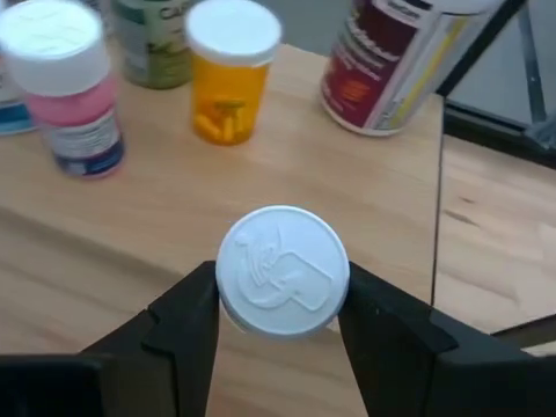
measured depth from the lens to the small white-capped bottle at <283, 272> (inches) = 3.6
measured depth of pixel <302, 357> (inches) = 8.2
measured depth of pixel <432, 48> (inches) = 7.5
